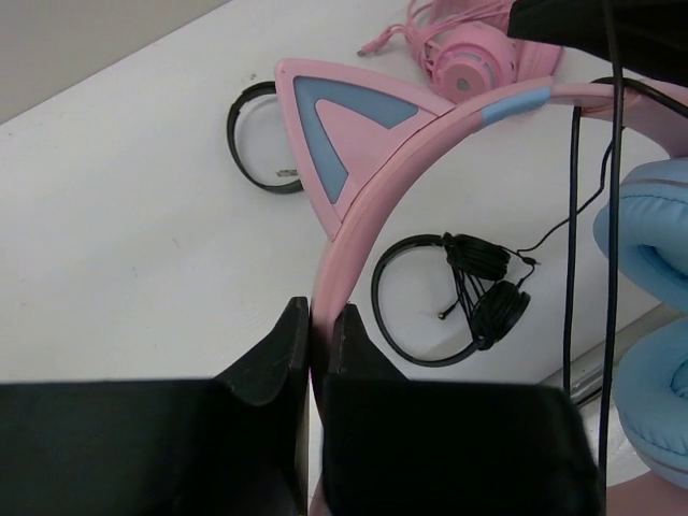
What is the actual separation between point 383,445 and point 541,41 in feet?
0.661

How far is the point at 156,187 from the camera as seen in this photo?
1.885 feet

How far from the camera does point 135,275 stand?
54.4cm

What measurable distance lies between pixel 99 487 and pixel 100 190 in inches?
25.43

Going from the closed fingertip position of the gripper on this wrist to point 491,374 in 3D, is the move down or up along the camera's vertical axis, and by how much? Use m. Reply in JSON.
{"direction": "down", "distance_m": 0.112}

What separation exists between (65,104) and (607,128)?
76.5 cm

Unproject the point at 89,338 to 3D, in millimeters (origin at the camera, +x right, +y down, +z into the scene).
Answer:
(-321, 96, 527)

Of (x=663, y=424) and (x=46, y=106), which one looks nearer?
(x=663, y=424)

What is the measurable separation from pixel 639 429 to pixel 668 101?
0.115 m

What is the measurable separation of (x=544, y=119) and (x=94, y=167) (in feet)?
2.040

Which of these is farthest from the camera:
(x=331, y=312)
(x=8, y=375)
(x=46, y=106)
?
(x=46, y=106)

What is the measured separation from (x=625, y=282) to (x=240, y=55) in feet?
1.967

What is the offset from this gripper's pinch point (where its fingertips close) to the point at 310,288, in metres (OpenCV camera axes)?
(-0.036, 0.016, 0.373)

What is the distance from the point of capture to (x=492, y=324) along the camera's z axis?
17.53 inches

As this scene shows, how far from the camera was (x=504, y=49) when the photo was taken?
472 millimetres

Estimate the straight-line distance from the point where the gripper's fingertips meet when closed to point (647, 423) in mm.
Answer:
125

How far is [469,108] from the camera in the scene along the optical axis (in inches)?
4.72

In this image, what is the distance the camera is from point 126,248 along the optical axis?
555mm

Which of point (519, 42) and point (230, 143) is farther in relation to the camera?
point (230, 143)

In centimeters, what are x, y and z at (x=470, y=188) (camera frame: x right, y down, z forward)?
(16.1, -9.4, 53.9)

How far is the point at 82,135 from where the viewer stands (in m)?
0.605

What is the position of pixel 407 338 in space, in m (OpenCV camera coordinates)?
(0.075, 0.089, 0.496)

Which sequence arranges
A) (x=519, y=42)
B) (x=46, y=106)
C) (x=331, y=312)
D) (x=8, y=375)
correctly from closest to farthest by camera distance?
(x=331, y=312)
(x=519, y=42)
(x=8, y=375)
(x=46, y=106)

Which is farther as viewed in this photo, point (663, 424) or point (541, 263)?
point (541, 263)

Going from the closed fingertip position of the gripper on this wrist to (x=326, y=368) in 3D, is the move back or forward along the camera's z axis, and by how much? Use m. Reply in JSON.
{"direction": "back", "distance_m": 0.034}

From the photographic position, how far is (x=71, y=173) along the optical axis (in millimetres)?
590

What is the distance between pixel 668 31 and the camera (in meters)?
0.152
